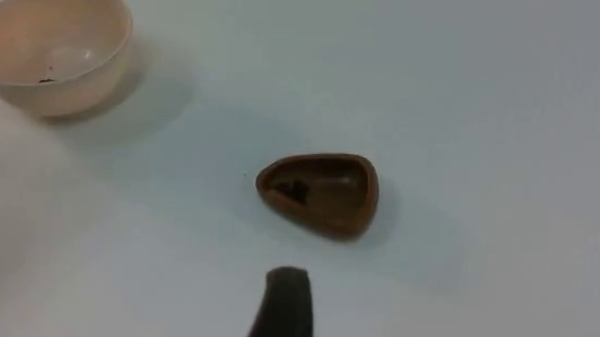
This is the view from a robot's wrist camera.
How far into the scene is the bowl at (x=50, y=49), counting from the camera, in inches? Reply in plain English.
Measured from the camera, the bowl at (x=50, y=49) is 25.8 in away.
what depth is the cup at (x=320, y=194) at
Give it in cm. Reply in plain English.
The cup at (x=320, y=194) has a depth from the camera of 52.3 cm.
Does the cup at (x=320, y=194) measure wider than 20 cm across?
no
